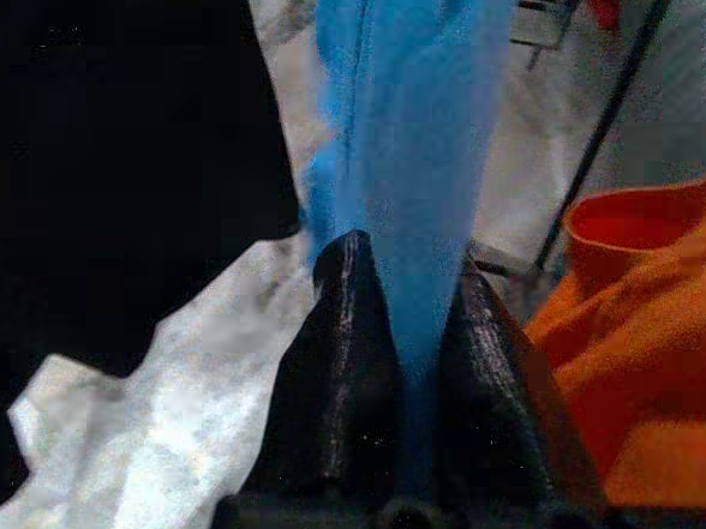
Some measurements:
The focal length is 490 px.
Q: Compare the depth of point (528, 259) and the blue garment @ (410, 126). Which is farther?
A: Of the two, point (528, 259) and the blue garment @ (410, 126), the farther is point (528, 259).
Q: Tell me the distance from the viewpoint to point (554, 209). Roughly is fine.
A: Relative to the camera, point (554, 209) sits at a depth of 36 inches.
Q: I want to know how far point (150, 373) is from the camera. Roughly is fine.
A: Point (150, 373) appears at a camera distance of 32 inches.
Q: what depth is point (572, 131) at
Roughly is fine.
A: The scene depth at point (572, 131) is 40 inches.
